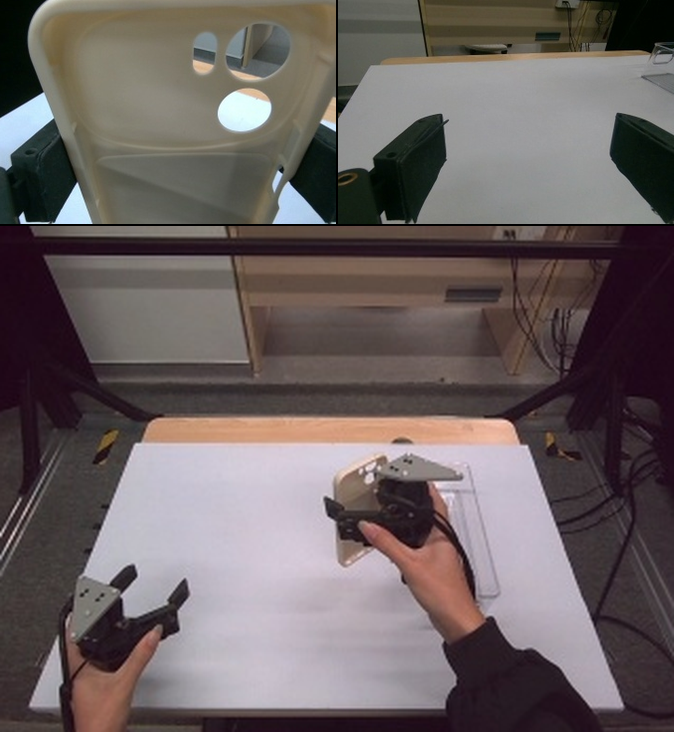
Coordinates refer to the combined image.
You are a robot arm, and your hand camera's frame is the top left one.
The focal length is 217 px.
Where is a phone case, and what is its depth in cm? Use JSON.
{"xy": [188, 114], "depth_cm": 7.2}
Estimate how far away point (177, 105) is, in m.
0.071
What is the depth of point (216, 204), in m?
0.093
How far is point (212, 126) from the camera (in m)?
0.074
